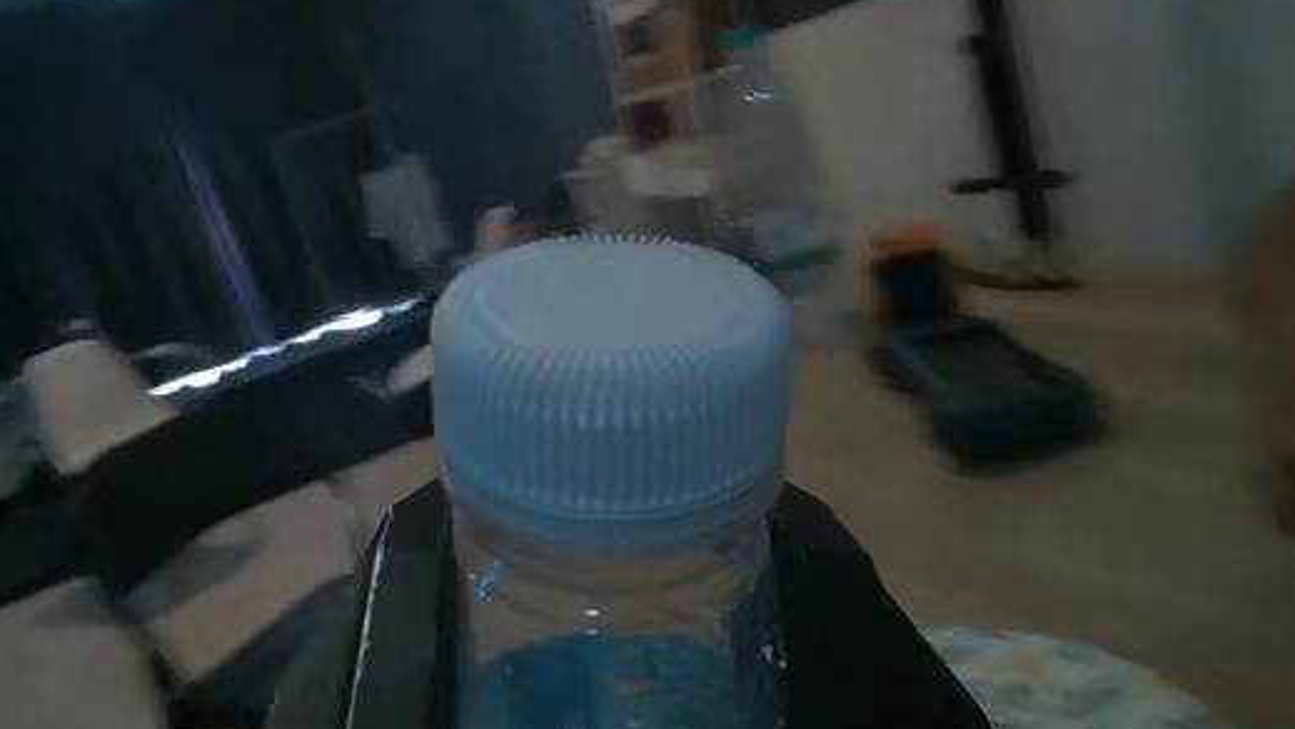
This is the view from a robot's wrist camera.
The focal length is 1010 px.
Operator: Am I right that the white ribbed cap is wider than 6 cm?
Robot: No.
